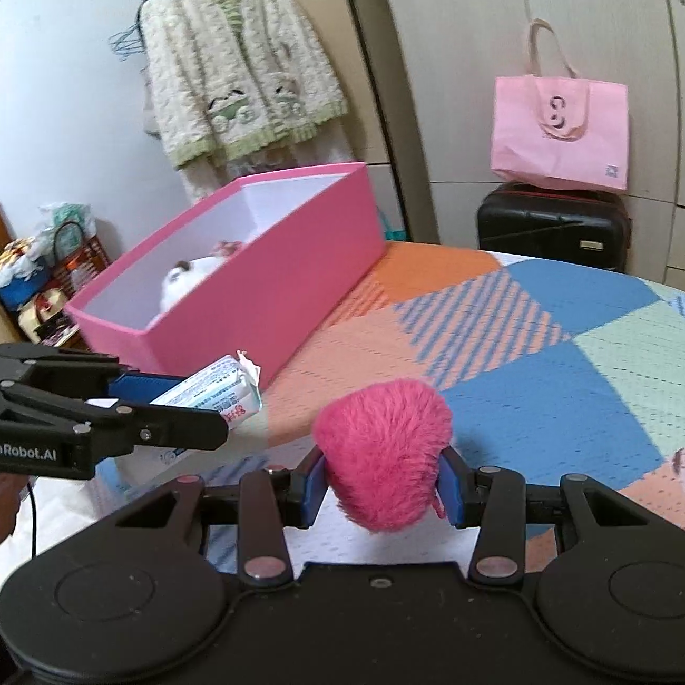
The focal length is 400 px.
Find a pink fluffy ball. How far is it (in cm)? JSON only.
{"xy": [383, 448], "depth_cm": 13.3}
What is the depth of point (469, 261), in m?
0.38
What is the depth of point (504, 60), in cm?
69.0
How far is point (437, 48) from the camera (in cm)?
73.5
